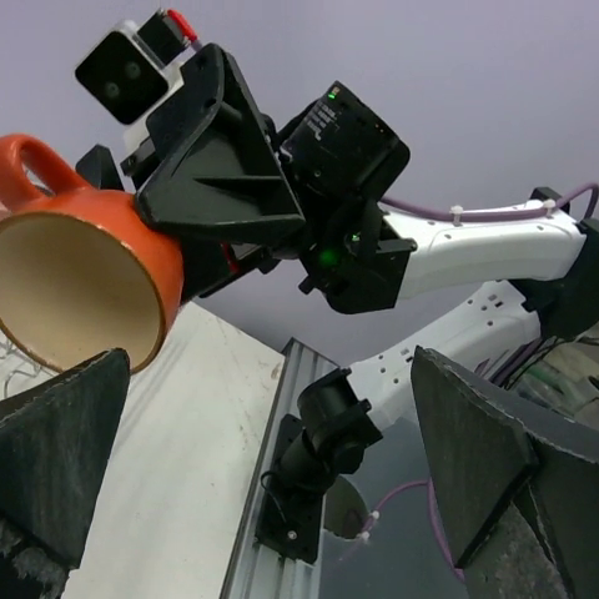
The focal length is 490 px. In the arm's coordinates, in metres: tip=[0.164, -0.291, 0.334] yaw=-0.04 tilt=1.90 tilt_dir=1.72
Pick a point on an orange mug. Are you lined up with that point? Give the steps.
Orange mug: pixel (80, 281)
Going straight down, the gripper lands: below the picture
Error right in the picture ≈ -0.065 m
Error up in the picture ≈ 0.025 m
Picture right, in the arm's axes = (cos(yaw), sin(yaw)) = (cos(-0.04), sin(-0.04)) = (0.999, -0.040)
Picture up, in the arm's axes = (-sin(yaw), cos(yaw)) = (0.040, 0.999)
Move = error right * picture right + error up * picture up = -0.065 * (0.999, -0.040) + 0.025 * (0.040, 0.999) = (-0.064, 0.028) m
Goal = tip + move = (0.164, -0.291) + (-0.064, 0.028) = (0.100, -0.263) m
Distance to move = sqrt((-0.064)^2 + 0.028^2) = 0.070 m
Lined up (within 0.02 m)? 0.070 >= 0.02, so no
